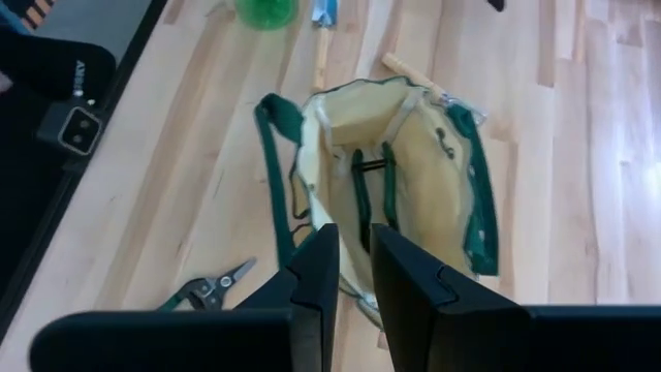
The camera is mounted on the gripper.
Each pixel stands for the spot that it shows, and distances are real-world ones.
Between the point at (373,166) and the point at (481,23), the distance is 11.0 inches.
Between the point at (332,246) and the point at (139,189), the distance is 14.1 inches.
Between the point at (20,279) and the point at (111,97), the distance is 8.7 inches.
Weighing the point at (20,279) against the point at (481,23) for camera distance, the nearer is the point at (20,279).
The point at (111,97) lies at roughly 16.0 inches from the camera.
